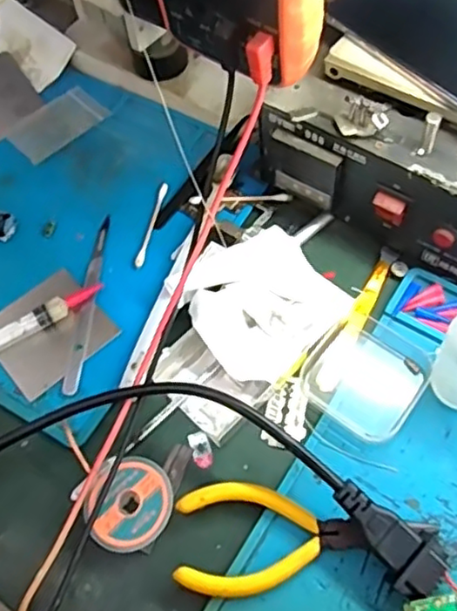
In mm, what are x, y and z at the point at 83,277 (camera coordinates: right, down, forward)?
(-96, -21, 428)

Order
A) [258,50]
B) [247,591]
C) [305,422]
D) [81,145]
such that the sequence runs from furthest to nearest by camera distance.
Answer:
[81,145] > [305,422] > [247,591] > [258,50]

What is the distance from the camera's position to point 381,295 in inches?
15.82

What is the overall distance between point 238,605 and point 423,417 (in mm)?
138

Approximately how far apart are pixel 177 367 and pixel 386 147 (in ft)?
0.587

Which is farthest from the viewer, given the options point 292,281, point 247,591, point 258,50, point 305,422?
point 292,281

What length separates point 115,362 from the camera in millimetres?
395

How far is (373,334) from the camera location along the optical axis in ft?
1.278

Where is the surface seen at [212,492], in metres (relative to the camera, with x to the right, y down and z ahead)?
(-0.007, 0.096, 0.343)

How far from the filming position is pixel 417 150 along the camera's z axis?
35.0cm

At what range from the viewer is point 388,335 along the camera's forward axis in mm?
389

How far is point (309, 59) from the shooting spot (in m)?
0.305

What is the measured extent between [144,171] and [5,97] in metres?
0.145

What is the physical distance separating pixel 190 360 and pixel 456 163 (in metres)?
0.193

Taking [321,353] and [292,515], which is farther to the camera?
[321,353]

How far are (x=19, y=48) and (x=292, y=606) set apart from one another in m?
0.462

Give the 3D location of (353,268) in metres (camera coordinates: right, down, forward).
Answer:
(0.084, -0.026, 0.419)

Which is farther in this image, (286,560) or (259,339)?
(259,339)

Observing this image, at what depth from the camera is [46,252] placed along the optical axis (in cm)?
43.9

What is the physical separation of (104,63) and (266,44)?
0.274m

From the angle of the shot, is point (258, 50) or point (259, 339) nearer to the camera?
point (258, 50)

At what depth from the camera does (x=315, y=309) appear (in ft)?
1.324

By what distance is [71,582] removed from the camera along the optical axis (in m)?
0.337
